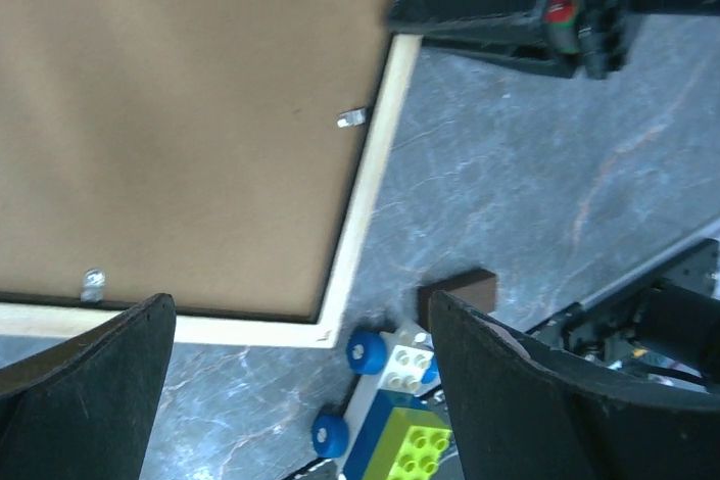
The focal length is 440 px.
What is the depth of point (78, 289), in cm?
21.3
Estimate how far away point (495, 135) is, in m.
0.295
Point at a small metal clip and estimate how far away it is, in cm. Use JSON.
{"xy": [96, 278], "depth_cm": 21.4}
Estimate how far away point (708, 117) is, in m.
0.376
